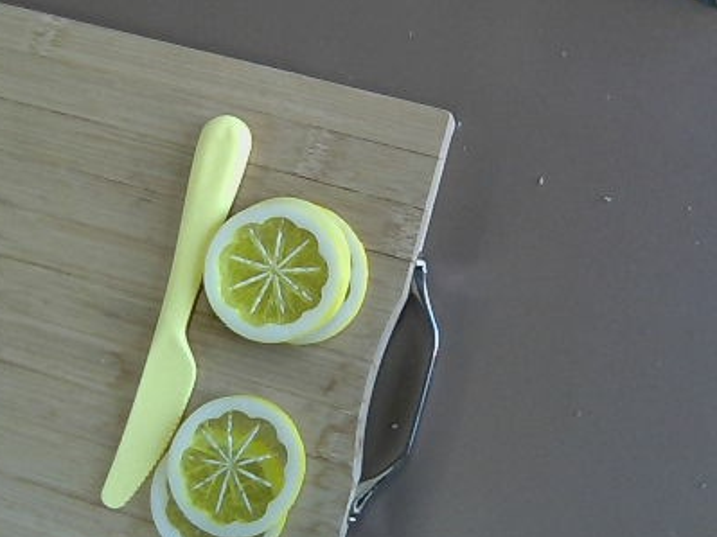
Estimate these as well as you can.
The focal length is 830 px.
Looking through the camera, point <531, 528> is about 35 cm away.
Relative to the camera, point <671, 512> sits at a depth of 34 cm.
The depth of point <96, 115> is 37 cm.
